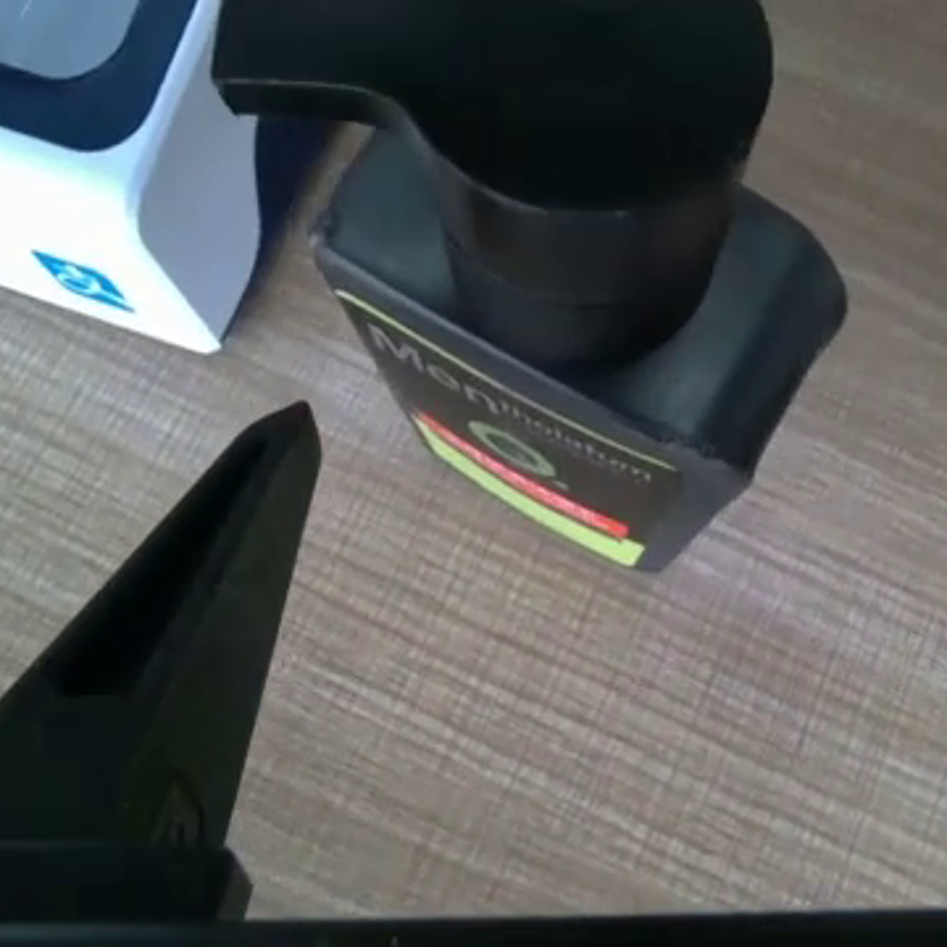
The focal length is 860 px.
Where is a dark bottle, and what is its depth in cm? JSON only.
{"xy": [595, 301], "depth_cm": 9.3}
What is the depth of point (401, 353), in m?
0.124
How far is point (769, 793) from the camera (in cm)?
19.0
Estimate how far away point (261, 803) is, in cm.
18.3
